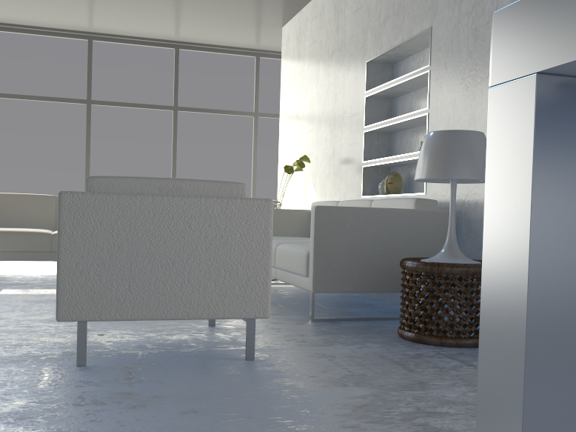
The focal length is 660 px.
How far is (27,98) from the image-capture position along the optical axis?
23.4ft

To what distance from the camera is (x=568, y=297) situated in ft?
2.77

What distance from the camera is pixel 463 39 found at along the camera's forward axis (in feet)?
11.7

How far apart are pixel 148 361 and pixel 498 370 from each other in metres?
1.66

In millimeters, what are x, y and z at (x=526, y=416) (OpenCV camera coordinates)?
(302, 254, 828)

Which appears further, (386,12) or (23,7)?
(23,7)

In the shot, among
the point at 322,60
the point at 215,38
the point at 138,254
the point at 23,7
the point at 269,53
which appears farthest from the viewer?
the point at 269,53

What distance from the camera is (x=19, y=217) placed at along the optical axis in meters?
5.29

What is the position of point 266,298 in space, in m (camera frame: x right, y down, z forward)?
(-0.08, 0.30, 2.39)

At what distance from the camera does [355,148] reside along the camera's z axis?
16.2 feet

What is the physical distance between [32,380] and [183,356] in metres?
0.58

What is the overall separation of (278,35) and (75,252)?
17.9ft

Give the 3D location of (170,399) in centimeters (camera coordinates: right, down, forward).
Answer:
(-34, 52, 185)

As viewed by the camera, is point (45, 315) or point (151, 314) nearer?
point (151, 314)

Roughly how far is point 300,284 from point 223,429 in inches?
74.3

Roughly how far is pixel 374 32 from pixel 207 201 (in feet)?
9.21

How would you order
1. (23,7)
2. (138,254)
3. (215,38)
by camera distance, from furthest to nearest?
(215,38), (23,7), (138,254)

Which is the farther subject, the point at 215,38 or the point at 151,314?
the point at 215,38

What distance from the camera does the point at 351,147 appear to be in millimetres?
5017

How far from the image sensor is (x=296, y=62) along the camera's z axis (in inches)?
252

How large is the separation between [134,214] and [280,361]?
0.75m

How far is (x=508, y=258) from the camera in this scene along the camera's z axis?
0.87 metres

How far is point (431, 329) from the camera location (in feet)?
9.74
